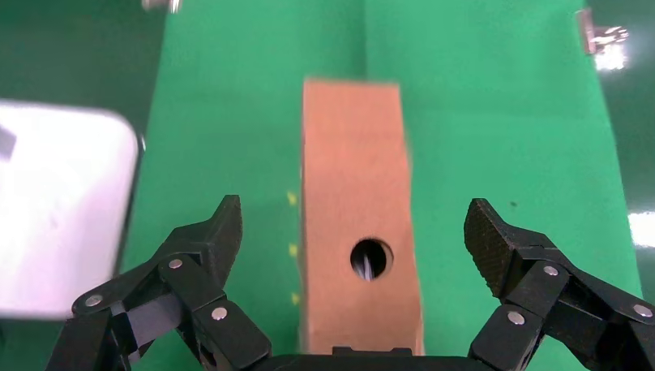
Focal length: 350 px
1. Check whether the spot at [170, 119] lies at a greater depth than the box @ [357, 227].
yes
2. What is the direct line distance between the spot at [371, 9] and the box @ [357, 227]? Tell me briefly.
The segment joining the spot at [371, 9] and the box @ [357, 227] has a length of 40.7 cm.
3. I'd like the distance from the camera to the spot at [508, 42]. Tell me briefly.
Seen from the camera, the spot at [508, 42] lies at a depth of 45.5 cm.
